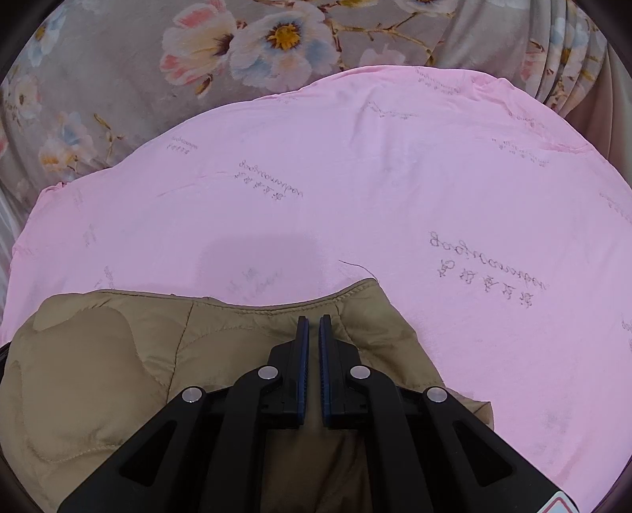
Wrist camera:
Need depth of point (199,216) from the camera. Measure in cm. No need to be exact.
24 cm
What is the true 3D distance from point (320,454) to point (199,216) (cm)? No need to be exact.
24 cm
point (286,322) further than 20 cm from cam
no
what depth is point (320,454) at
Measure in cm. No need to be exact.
8 cm
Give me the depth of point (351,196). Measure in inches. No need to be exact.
8 in
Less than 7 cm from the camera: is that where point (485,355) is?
no
